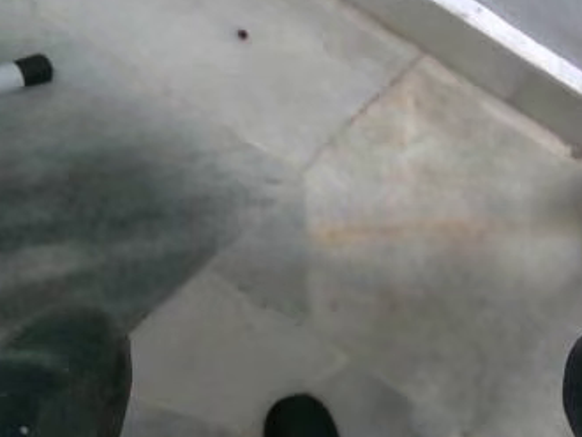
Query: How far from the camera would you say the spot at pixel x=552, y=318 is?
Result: Approximately 0.674 m.
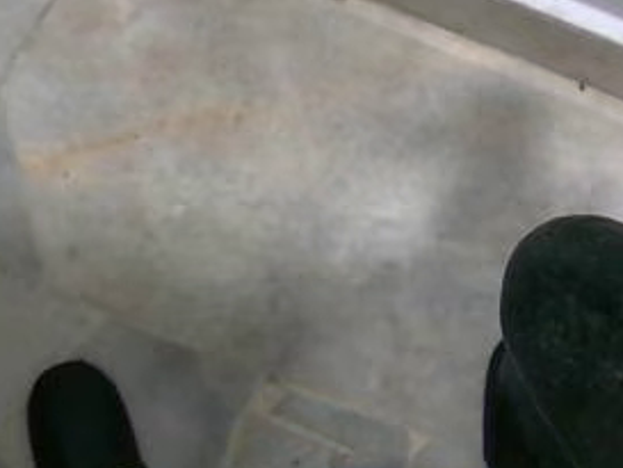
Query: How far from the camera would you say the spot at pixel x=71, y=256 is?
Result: Approximately 0.663 m.
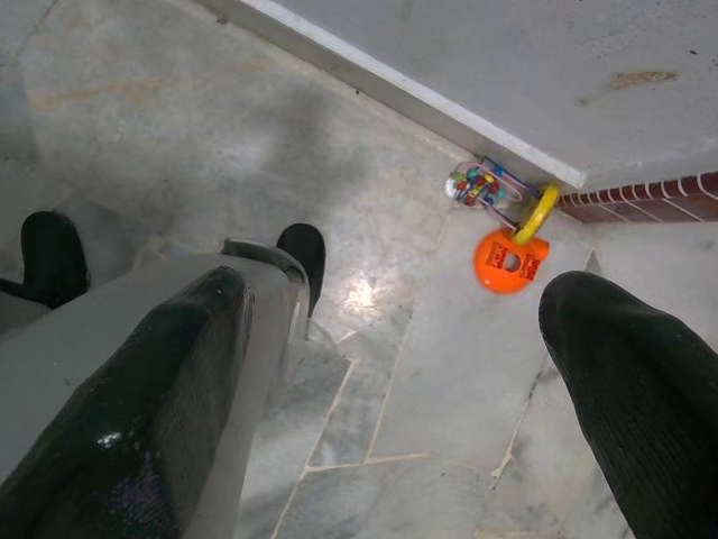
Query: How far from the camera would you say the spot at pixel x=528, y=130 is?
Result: Approximately 0.501 m.
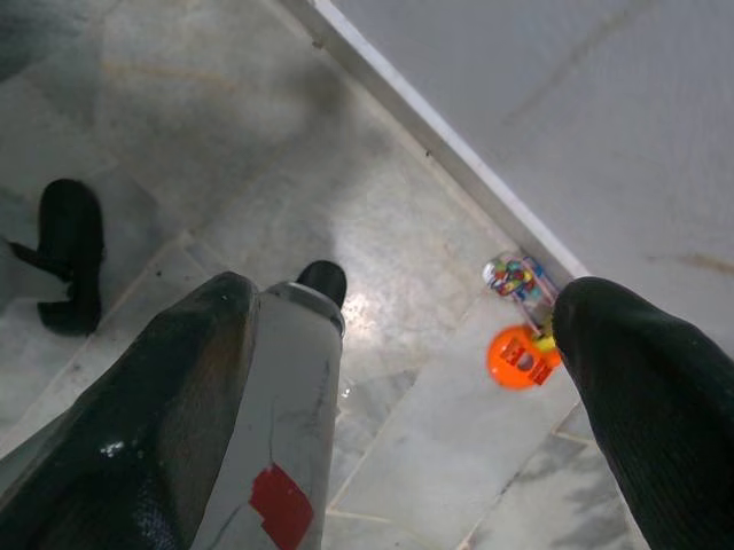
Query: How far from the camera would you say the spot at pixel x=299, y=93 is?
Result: Approximately 0.607 m.
